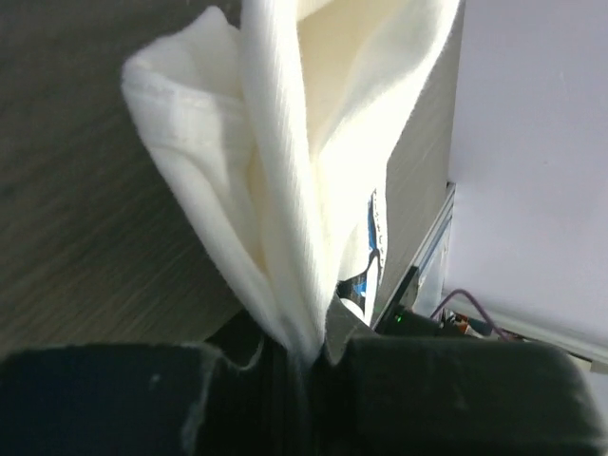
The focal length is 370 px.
what's the real distance point (519,172) to point (62,265)
=> roughly 63.1 cm
Tell me the distance between point (76,298) and point (272,264).
=> Close to 9.6 cm.
Point (27,293) is how far from the camera?
=> Its depth is about 12.2 cm.
What distance separates point (272,264) from the camera?
=> Its depth is about 8.3 cm.
Estimate the camera's range to point (55,100).
=> It's roughly 11.5 cm from the lens.
